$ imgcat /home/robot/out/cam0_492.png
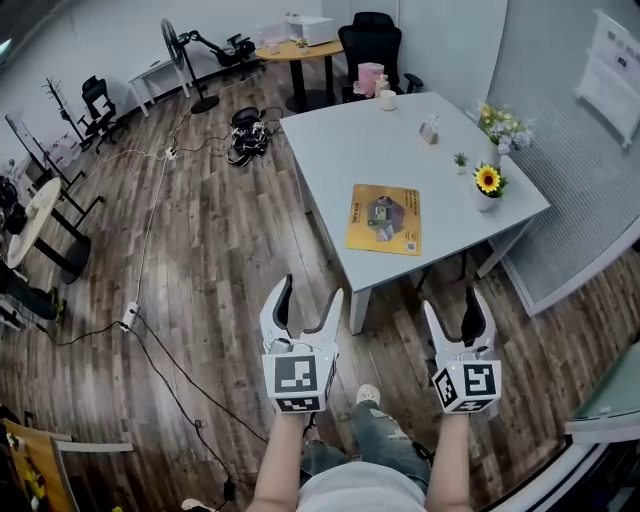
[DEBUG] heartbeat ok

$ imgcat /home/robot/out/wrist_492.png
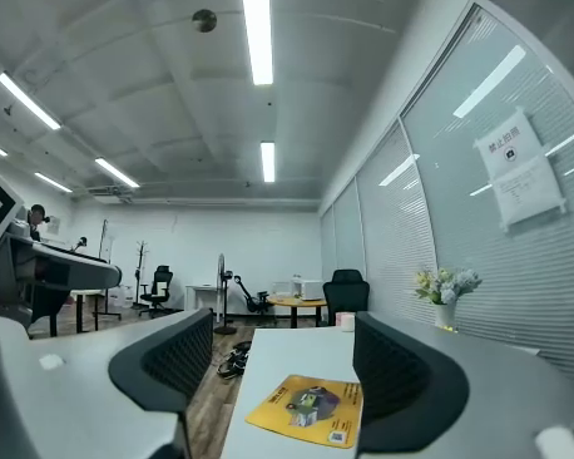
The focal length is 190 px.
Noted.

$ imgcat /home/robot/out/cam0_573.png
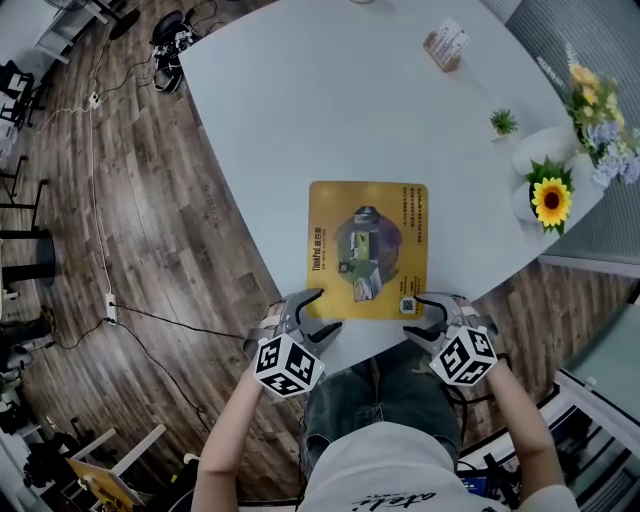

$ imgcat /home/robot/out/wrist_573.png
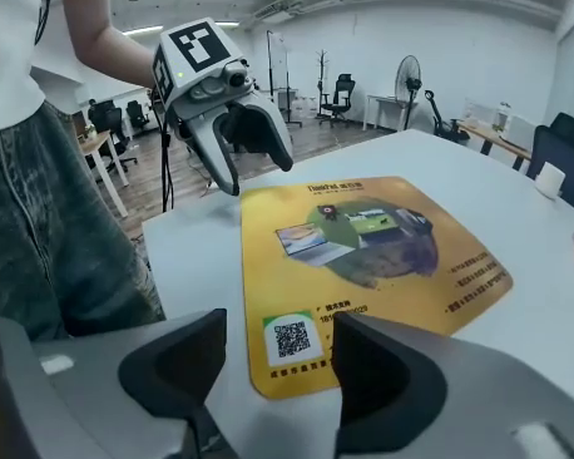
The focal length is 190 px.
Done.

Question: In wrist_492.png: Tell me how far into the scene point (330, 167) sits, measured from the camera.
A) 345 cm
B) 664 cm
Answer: A)

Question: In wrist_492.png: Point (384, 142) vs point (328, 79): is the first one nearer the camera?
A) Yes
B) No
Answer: A)

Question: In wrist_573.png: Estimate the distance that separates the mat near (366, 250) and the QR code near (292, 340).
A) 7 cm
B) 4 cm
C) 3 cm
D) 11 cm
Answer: D)

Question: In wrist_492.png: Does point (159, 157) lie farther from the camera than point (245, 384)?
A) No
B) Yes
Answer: B)

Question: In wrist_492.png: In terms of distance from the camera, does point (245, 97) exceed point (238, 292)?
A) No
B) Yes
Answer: A)

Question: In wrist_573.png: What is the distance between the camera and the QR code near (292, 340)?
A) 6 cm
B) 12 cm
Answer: B)

